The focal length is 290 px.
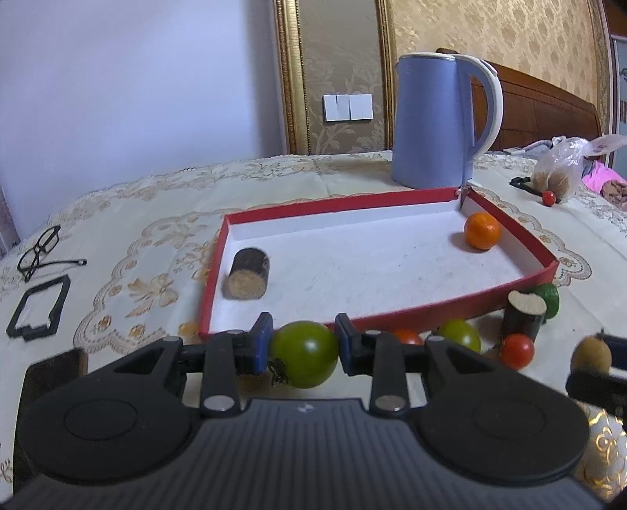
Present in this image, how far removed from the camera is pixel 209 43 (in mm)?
761

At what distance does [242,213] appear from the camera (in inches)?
13.28

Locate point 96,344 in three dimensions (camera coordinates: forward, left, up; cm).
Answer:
(20.7, 19.0, -8.8)

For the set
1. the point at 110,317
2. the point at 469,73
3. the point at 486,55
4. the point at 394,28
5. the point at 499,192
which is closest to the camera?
the point at 110,317

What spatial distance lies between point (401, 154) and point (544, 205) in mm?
282

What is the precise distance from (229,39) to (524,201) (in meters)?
0.960

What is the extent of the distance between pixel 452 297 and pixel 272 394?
0.172 meters

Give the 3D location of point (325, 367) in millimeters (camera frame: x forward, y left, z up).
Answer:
(126, -9, -54)

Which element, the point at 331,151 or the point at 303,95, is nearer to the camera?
the point at 303,95

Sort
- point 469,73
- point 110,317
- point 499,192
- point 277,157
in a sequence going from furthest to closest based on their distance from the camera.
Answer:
point 277,157
point 499,192
point 469,73
point 110,317

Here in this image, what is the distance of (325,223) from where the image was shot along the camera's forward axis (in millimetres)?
352

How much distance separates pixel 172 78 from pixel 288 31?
16.11 inches

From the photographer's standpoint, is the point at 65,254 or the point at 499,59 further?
the point at 499,59

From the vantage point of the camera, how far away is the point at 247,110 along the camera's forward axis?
91.0 cm

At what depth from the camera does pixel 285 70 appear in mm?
783

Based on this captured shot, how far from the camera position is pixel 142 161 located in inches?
34.84

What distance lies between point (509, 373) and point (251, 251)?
8.90 inches

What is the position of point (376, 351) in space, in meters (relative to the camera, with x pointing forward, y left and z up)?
(0.088, -0.023, -0.033)

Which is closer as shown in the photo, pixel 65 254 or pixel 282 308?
pixel 282 308

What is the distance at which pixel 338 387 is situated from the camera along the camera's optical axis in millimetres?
171

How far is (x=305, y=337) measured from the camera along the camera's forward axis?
5.12 inches

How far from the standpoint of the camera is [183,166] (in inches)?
36.97

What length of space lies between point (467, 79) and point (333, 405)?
495 mm
